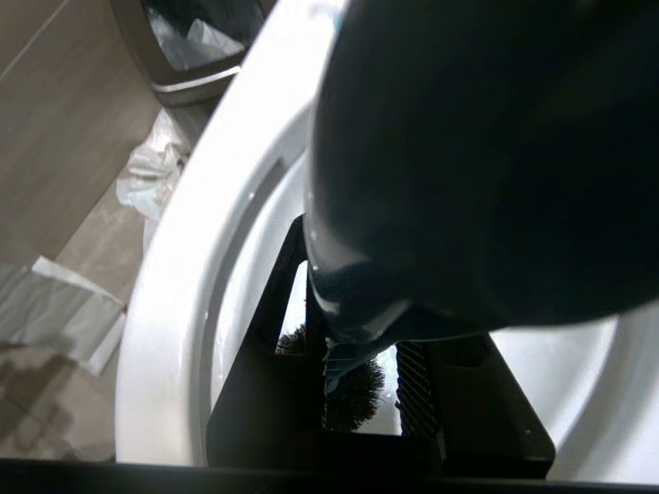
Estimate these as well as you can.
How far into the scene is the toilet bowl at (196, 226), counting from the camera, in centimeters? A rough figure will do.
About 28 centimeters.
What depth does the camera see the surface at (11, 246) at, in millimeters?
About 618 millimeters.
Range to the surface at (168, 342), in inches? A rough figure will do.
About 11 inches.
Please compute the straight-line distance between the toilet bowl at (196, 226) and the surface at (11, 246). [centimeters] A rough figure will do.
About 50 centimeters.
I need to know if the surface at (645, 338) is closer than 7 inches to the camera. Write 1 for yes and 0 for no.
0
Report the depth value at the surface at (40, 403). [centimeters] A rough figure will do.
About 68 centimeters.
